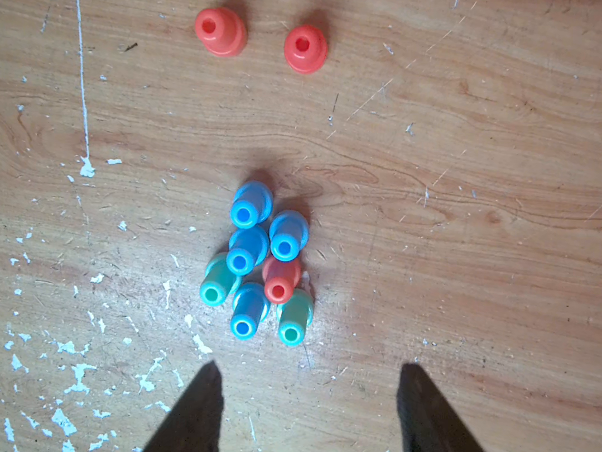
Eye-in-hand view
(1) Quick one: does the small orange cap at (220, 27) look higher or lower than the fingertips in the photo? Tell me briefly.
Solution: The small orange cap at (220, 27) is higher in the photo.
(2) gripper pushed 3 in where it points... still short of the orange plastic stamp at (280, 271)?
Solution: Yep
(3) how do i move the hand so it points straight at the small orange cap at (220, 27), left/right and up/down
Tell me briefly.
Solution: Correction is 2.0 in left and 2.5 in up.
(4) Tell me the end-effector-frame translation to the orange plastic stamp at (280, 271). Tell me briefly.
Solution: Move 0.9 in left, 2.7 in down and 4.9 in forward.
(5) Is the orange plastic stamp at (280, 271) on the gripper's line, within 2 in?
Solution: Nope
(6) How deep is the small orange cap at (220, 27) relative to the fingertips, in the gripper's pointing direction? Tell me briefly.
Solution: About 6.0 in, forward only.
